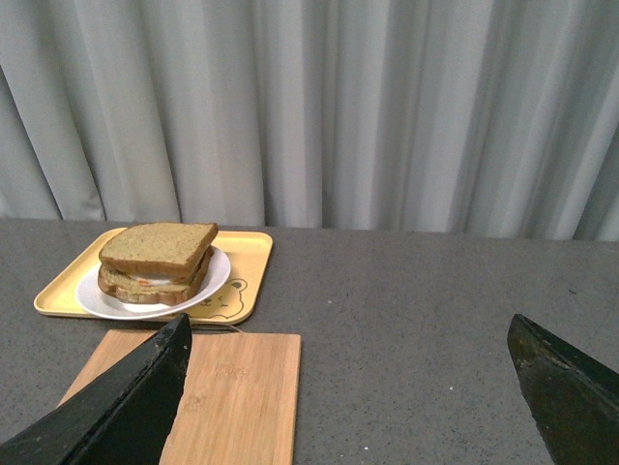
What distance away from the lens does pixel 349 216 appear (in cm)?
73.7

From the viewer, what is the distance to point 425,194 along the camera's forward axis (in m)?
0.695

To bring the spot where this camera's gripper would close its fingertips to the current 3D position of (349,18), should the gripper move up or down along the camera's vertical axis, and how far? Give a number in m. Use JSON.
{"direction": "up", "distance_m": 0.350}

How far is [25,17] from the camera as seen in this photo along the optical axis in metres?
0.557

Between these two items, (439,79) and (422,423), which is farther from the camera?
(439,79)

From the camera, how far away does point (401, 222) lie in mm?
745

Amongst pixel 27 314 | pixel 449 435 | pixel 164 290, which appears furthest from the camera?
pixel 27 314

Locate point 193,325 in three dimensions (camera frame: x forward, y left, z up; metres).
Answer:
(0.497, 0.150, -0.113)

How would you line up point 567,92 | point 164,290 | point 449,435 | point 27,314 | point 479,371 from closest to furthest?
1. point 449,435
2. point 479,371
3. point 164,290
4. point 27,314
5. point 567,92

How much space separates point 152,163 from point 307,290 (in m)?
0.360

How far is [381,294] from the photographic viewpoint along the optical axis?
0.553 m

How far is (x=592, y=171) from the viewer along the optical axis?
2.078ft

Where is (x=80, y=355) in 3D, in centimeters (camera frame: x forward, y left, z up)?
(45.7, 27.4, -14.1)

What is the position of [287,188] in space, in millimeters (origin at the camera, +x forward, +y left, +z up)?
(705, 41, 89)

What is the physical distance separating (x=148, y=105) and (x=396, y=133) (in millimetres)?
414

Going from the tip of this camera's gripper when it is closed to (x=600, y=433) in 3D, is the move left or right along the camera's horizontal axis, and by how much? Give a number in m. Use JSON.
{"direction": "right", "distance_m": 0.047}

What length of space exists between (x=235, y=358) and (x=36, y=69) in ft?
1.784

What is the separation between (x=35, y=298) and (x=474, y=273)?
642 millimetres

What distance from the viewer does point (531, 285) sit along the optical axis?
0.570 metres

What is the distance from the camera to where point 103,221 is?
0.746 meters

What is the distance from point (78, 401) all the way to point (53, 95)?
28.05 inches

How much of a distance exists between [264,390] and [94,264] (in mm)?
395

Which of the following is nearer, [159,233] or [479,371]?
[479,371]

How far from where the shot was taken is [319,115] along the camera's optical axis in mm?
637

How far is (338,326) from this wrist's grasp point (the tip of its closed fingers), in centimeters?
40.5

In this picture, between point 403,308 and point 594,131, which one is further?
point 594,131

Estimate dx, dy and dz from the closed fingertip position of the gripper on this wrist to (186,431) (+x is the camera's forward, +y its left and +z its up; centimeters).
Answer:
(25.9, 12.4, -16.0)
